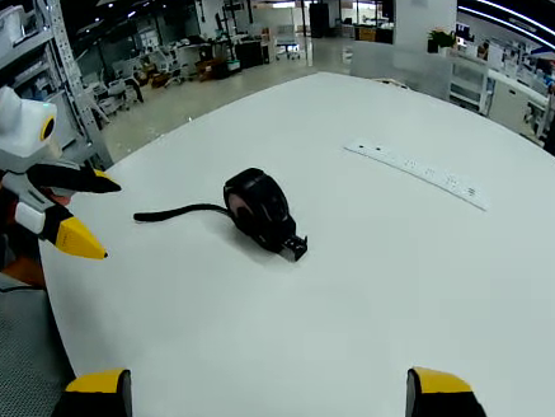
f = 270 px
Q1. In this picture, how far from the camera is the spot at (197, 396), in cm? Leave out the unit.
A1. 19.9

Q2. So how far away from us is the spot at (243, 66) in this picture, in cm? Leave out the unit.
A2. 456.8

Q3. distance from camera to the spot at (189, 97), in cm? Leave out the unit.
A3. 366.5

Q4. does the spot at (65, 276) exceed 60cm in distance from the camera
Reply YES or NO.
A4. NO

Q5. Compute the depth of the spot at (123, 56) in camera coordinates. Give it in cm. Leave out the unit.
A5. 427.2

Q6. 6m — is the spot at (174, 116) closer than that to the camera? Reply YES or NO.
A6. YES

